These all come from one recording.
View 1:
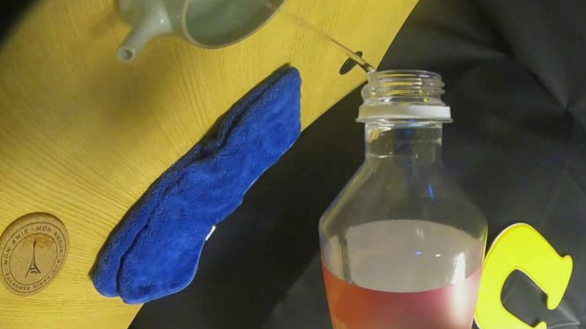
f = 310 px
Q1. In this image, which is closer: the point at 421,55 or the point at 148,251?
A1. Measured from the camera, the closer of the point at 421,55 and the point at 148,251 is the point at 148,251.

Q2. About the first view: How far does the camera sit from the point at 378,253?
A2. By my estimate, the point at 378,253 is 0.080 m from the camera.

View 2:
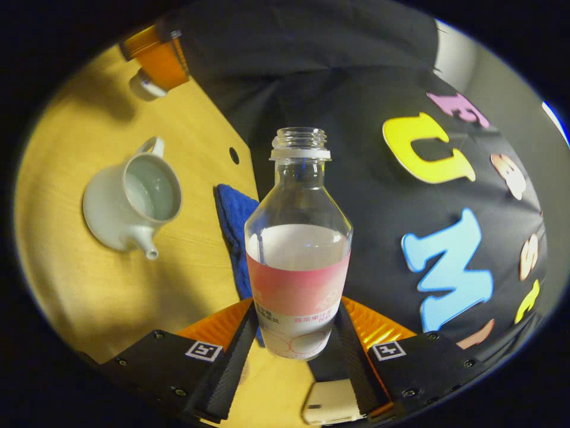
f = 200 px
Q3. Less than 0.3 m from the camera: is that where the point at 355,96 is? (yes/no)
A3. no

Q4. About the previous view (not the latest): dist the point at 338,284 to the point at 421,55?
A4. The actual distance between the point at 338,284 and the point at 421,55 is close to 0.618 m.

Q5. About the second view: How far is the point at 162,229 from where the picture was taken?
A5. Along the camera's viewing axis, the point at 162,229 is 0.175 m out.

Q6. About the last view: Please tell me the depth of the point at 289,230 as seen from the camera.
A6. The distance from the camera to the point at 289,230 comes out to 0.087 m.

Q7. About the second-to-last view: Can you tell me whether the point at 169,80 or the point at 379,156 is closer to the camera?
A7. Comparing the point at 169,80 and the point at 379,156, the smaller distance from the camera belongs to the point at 379,156.

